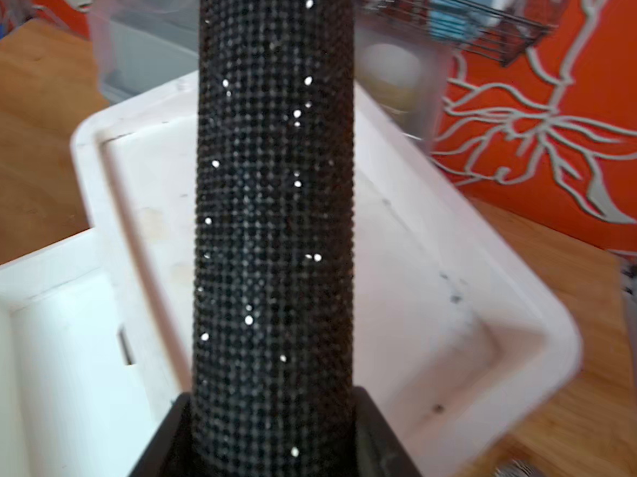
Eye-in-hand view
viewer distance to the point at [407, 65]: 41.0cm.
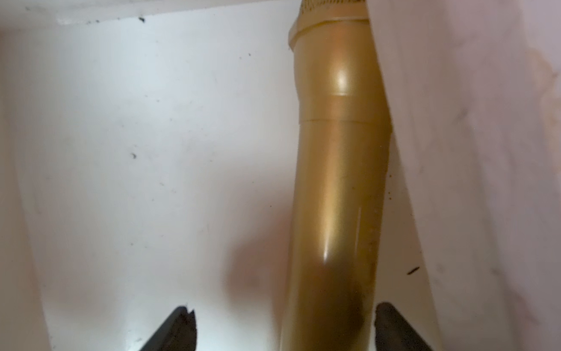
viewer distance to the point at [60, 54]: 11.0cm.
